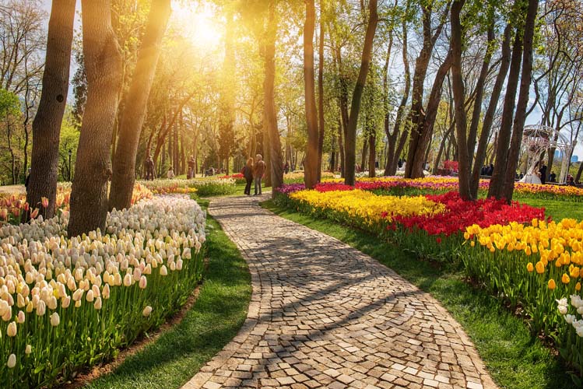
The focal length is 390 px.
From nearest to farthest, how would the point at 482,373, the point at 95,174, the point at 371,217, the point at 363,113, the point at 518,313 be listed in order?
the point at 482,373
the point at 518,313
the point at 95,174
the point at 371,217
the point at 363,113

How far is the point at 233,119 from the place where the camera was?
127 feet

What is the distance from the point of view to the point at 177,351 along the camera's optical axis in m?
3.47

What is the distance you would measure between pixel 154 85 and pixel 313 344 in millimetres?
23686

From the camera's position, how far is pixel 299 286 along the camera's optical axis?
17.9 feet

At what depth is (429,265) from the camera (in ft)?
21.0

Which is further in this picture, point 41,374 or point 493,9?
point 493,9

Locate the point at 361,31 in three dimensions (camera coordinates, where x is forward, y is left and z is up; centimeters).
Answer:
(2173, -393, 914)

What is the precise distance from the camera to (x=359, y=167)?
49531 millimetres

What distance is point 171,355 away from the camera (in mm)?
3383

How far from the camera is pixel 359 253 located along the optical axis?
7523mm

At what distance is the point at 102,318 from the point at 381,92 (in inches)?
939

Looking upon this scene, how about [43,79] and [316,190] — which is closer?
[43,79]

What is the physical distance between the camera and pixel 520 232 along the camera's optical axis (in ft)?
16.8

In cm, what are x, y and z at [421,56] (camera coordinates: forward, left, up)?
(1973, -662, 703)

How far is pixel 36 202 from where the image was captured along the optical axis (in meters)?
6.94

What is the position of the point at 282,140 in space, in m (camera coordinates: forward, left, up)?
(63.75, 1.41, 8.90)

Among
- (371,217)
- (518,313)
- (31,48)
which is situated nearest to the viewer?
(518,313)

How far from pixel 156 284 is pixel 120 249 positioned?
0.79 meters

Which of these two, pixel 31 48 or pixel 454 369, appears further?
pixel 31 48

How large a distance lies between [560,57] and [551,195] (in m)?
15.8

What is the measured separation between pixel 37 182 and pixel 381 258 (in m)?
6.28

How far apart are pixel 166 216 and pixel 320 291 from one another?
307 cm
